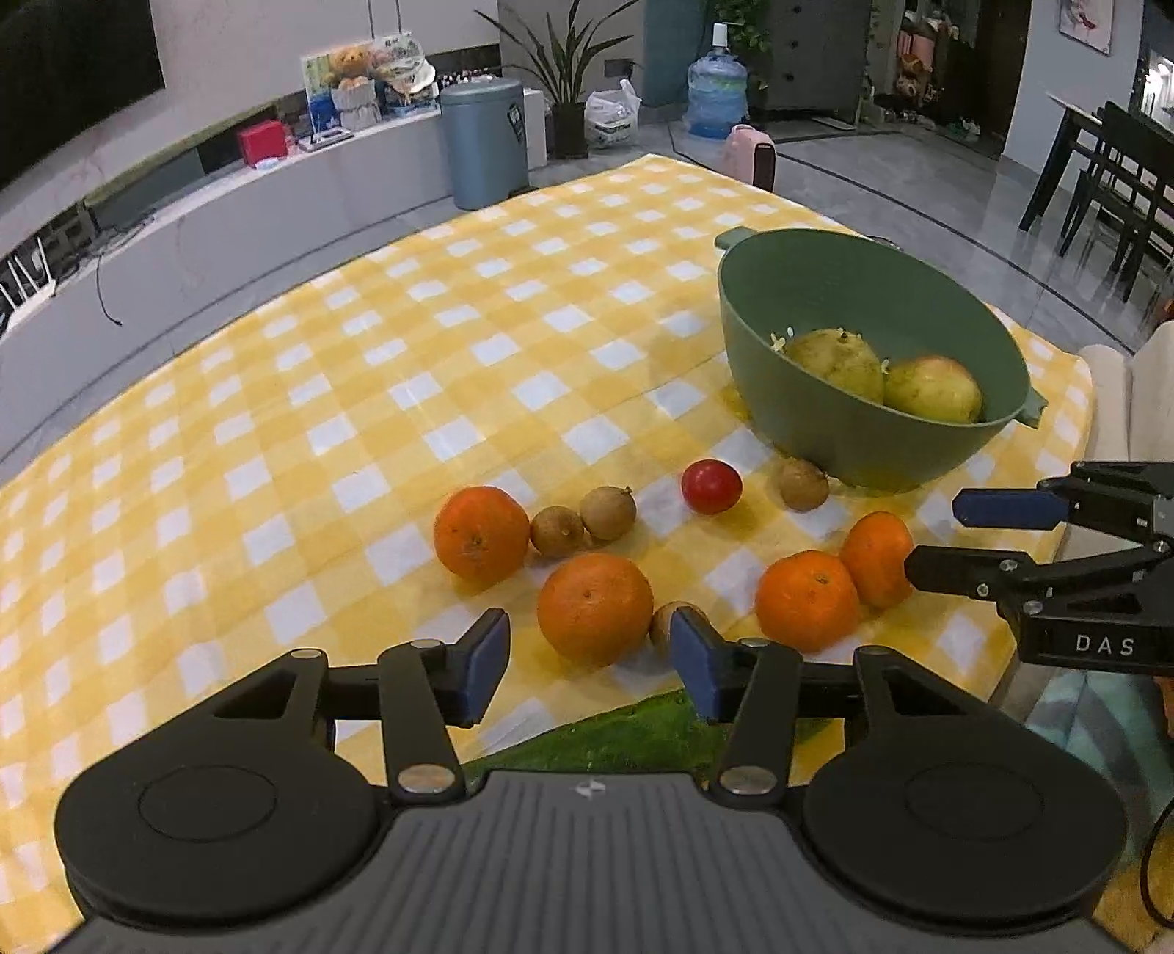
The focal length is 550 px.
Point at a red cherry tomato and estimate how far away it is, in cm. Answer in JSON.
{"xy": [711, 485], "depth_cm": 26.7}
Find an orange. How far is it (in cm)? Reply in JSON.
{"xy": [596, 607], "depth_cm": 20.9}
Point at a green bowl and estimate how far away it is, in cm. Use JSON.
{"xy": [800, 279], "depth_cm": 34.8}
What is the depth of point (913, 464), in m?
0.242
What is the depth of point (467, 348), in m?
0.373
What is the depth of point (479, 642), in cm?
12.3
